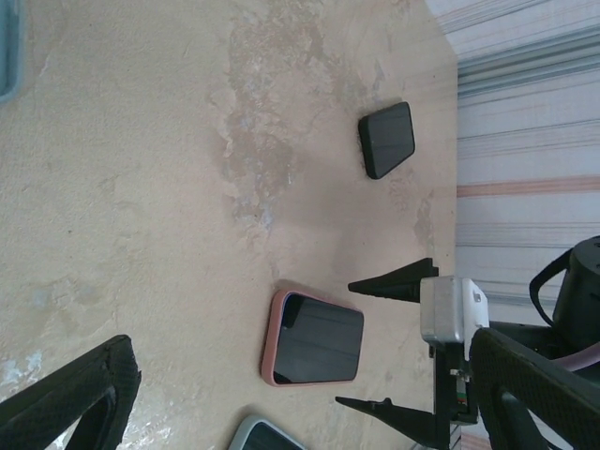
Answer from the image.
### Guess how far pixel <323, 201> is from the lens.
35.3 cm.

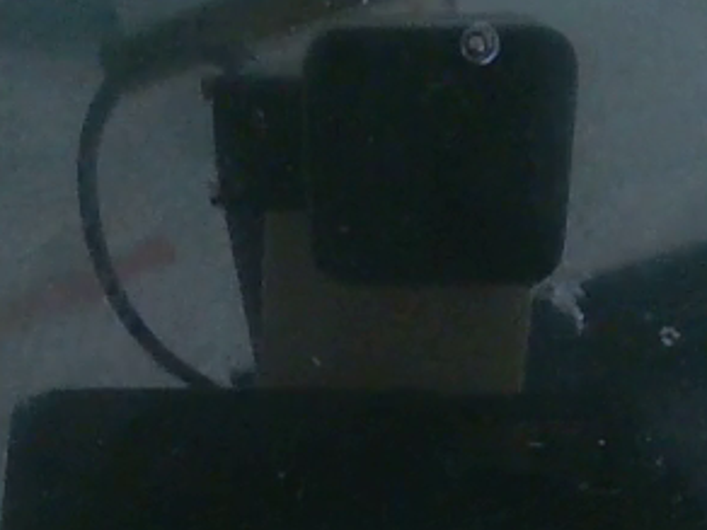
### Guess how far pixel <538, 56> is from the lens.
7.6 cm.

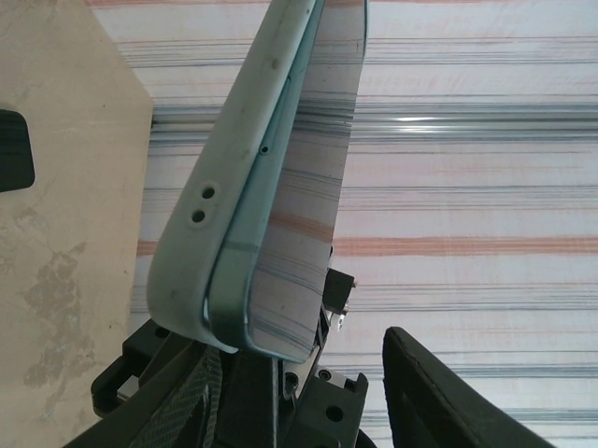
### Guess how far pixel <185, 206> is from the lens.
7.4 cm.

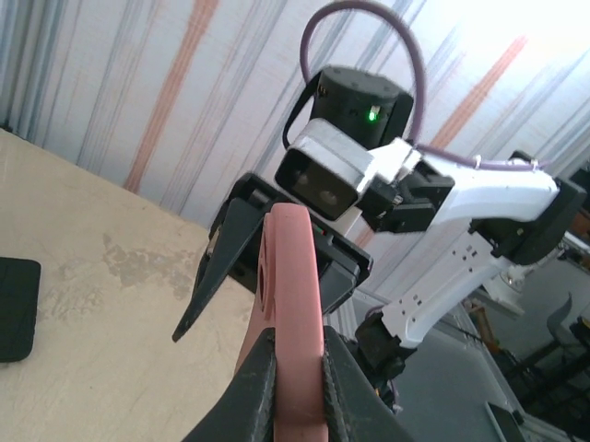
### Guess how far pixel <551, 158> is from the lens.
76.6 cm.

